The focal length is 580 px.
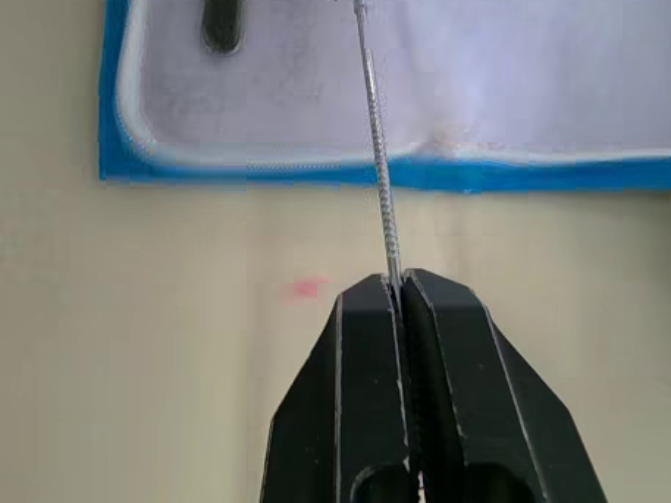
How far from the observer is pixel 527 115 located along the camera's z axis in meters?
0.17

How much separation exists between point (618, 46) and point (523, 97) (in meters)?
0.04

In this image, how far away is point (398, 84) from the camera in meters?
0.17

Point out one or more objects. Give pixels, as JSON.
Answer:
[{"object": "thin probe", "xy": [376, 128]}]

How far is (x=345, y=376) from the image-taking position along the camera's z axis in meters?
0.07

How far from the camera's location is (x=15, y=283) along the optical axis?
0.479 ft

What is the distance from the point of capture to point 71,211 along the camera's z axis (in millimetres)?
152

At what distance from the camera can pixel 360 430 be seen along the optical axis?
6.0cm

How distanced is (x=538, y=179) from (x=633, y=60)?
5.6 cm

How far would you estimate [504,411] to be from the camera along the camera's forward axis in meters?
0.06

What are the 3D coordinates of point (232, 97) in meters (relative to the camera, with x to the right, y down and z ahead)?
(-0.028, -0.042, 0.158)

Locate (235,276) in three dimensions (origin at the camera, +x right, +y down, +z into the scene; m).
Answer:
(-0.027, 0.007, 0.157)

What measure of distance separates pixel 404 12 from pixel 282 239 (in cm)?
7.9

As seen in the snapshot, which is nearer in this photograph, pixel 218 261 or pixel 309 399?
pixel 309 399

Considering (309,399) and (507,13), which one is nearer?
(309,399)

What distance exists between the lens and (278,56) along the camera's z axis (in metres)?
0.16

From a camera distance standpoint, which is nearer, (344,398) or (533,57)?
(344,398)

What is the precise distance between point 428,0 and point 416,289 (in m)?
0.12
